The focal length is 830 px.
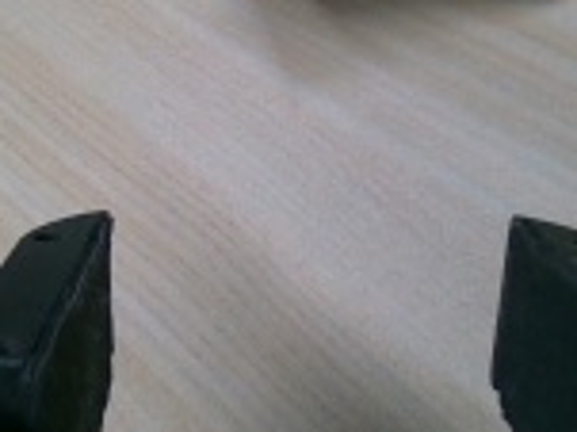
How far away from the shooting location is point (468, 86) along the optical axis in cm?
15.4

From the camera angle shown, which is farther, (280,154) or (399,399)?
(280,154)

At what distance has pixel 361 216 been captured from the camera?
0.146m

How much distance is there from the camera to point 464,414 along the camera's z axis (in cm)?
13.1

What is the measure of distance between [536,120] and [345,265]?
1.68 inches

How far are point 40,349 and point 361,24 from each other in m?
0.109

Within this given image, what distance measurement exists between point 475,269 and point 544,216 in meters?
0.015

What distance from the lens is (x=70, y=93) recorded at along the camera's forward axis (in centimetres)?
16.4

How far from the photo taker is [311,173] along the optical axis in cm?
15.1

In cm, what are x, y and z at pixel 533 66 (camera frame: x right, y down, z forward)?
(4.4, -2.7, 15.4)

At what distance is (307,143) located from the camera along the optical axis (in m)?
0.153

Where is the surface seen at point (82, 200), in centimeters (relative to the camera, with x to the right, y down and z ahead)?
(-3.9, -0.3, 15.4)

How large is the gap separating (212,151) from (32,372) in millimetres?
91

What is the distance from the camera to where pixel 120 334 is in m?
0.142

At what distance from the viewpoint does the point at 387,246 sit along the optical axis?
0.143 metres

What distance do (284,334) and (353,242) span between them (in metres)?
0.020

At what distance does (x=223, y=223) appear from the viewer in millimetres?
149

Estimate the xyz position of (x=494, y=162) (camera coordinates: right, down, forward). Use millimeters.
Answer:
(35, -9, 147)
